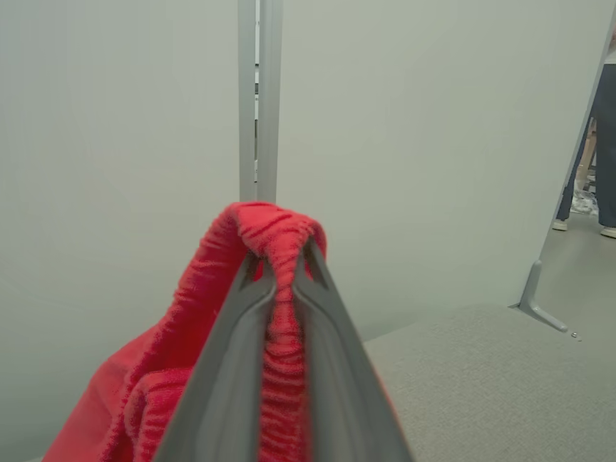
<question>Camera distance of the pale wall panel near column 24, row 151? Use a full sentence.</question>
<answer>The z-distance from the camera to the pale wall panel near column 24, row 151 is 44.1 cm.</answer>
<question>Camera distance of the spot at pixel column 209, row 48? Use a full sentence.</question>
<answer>The z-distance from the camera to the spot at pixel column 209, row 48 is 52.6 cm.</answer>
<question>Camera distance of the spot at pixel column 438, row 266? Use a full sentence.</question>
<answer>The z-distance from the camera to the spot at pixel column 438, row 266 is 101.6 cm.</answer>
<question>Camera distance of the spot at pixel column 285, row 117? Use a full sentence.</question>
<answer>The z-distance from the camera to the spot at pixel column 285, row 117 is 63.5 cm.</answer>
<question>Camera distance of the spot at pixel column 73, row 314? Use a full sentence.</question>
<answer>The z-distance from the camera to the spot at pixel column 73, row 314 is 55.8 cm.</answer>
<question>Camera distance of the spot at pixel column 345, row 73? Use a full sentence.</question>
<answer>The z-distance from the camera to the spot at pixel column 345, row 73 is 66.1 cm.</answer>
